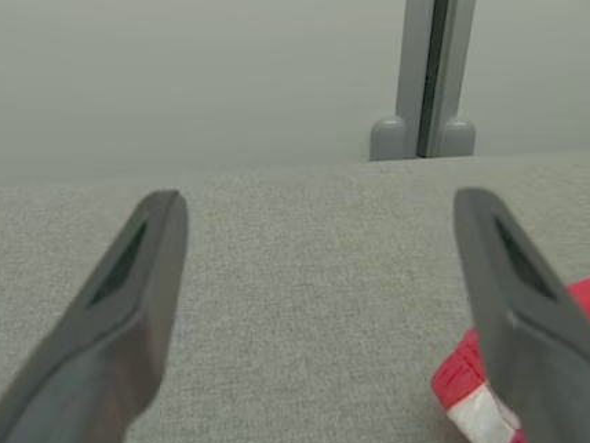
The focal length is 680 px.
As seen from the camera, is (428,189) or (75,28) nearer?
(428,189)

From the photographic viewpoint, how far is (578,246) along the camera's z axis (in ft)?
1.047

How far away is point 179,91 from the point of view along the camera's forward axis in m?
0.688

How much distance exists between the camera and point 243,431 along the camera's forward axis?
23.6 centimetres

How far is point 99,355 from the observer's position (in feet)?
0.252

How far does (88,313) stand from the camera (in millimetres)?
83

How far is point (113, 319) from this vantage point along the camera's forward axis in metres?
0.081

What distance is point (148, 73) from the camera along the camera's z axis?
0.674 metres

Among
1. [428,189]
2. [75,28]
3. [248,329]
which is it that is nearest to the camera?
[248,329]

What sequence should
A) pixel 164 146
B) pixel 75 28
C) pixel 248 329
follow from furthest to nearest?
pixel 164 146, pixel 75 28, pixel 248 329

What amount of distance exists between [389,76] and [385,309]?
1.529 ft

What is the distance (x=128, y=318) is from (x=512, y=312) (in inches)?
1.79

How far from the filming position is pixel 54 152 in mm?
712

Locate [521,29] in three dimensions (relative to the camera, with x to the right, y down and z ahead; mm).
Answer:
(237, -200, 678)

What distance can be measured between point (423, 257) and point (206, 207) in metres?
0.121

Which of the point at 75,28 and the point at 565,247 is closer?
the point at 565,247

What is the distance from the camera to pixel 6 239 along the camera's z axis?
34.4 centimetres

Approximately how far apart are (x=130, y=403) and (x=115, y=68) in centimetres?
62.9

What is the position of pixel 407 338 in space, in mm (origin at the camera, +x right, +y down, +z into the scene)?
(45, 46, 269)

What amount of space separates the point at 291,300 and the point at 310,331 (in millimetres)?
22

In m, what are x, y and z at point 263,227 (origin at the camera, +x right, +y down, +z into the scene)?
(-0.015, 0.002, 0.345)

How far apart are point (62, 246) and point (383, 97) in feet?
1.508

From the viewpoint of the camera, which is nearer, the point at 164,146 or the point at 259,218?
the point at 259,218
